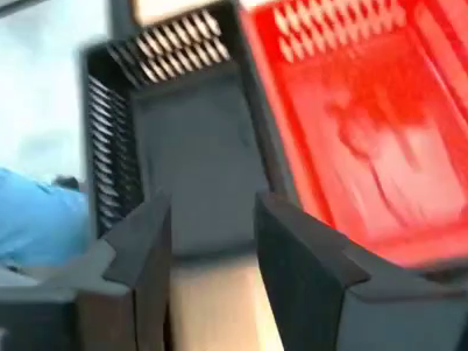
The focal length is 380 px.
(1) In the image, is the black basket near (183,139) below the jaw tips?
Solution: no
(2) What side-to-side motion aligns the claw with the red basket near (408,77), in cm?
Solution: right: 13 cm
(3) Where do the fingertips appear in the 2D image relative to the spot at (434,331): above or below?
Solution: above
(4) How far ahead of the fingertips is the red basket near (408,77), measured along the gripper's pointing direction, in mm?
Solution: 139 mm
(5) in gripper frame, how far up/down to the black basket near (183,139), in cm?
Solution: down: 4 cm
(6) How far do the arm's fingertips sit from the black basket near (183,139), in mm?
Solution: 157 mm
